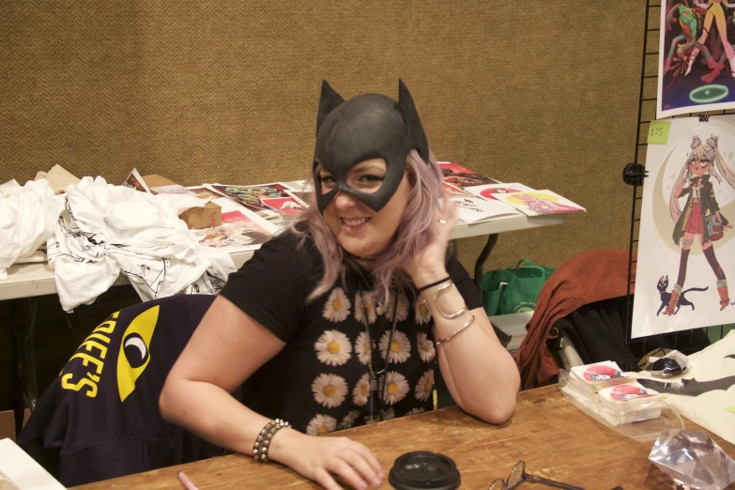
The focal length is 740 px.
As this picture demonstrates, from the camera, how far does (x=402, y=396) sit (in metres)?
1.40

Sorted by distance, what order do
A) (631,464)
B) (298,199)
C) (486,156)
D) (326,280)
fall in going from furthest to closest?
1. (486,156)
2. (298,199)
3. (326,280)
4. (631,464)

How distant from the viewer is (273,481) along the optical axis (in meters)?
1.02

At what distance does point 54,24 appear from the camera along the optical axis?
2236mm

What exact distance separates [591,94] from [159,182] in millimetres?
1885

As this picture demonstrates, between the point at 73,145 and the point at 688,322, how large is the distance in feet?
6.14

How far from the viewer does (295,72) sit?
2.61 metres

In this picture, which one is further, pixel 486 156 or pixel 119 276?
pixel 486 156

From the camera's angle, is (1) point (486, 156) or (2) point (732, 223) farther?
(1) point (486, 156)

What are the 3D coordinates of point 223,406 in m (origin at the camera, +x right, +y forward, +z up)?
(-0.22, 1.15, -0.25)

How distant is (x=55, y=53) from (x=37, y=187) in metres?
0.52

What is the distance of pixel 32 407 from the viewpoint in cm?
186

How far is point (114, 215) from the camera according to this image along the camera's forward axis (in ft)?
6.21

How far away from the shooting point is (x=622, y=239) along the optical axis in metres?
3.47

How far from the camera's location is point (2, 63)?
220 centimetres

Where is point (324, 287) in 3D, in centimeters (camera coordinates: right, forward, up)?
(-8, 129, -7)

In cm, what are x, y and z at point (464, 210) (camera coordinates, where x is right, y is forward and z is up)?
(30, 226, 11)

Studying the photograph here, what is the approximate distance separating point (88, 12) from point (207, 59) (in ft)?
1.28

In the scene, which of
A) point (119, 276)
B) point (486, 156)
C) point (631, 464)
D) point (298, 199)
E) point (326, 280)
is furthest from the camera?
point (486, 156)

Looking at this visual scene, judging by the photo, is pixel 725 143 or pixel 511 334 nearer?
pixel 725 143

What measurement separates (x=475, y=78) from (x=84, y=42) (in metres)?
1.46

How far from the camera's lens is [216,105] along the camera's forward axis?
99.2 inches

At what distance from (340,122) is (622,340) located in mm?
927
